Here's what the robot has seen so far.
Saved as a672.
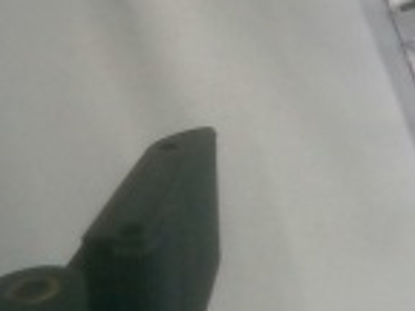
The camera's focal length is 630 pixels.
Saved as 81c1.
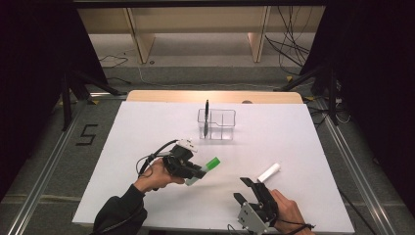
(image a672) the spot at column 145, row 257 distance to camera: 68 millimeters.
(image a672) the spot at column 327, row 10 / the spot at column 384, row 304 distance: 133 millimeters.
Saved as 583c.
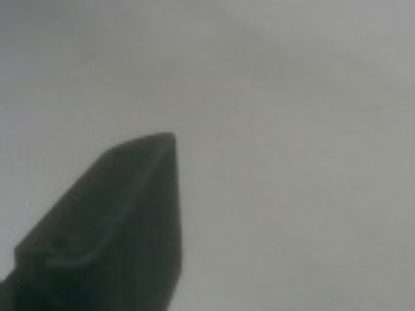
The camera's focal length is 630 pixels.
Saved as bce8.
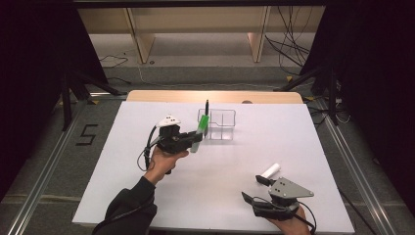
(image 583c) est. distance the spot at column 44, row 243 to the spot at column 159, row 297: 25 millimeters.
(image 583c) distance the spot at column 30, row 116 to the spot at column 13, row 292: 191 millimeters.
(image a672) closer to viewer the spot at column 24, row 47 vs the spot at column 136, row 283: The spot at column 136, row 283.
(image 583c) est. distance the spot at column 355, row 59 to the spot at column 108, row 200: 199 millimeters.
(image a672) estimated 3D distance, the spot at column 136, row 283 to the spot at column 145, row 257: 3 millimeters.
